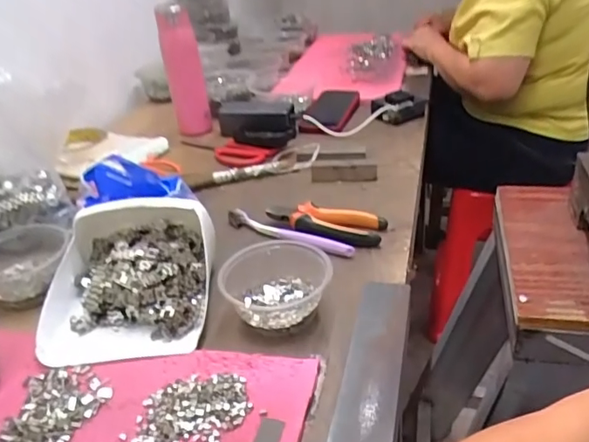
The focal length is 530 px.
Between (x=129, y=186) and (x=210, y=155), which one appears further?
(x=210, y=155)

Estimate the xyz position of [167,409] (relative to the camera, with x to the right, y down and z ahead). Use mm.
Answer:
(-99, 148, 422)

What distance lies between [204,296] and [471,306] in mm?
522

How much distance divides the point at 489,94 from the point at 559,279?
596 millimetres

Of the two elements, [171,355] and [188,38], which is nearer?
[171,355]

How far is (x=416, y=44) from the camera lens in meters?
1.276

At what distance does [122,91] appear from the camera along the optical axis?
108.7cm

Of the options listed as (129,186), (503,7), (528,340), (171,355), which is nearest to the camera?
(171,355)

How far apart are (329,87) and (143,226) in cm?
63.1

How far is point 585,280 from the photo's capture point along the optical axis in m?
0.578

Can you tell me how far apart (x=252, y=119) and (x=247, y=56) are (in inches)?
16.19

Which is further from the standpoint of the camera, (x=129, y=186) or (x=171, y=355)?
(x=129, y=186)

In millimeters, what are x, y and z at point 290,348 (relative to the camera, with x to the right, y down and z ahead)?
(-4, 119, 490)

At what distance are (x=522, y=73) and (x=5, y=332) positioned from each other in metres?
0.994

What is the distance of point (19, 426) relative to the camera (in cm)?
42.4

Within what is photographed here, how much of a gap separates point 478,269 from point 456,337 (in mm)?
159

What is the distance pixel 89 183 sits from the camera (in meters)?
0.687

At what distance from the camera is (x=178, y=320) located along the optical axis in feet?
1.656

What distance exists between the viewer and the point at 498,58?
3.347 feet

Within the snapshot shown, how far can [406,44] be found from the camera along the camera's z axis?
50.32 inches

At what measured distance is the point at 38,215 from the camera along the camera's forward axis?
65.5 centimetres

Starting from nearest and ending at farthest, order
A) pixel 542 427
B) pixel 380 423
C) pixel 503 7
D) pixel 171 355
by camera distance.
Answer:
pixel 542 427
pixel 380 423
pixel 171 355
pixel 503 7

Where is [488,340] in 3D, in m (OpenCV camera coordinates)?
(0.349, 0.215, 0.925)
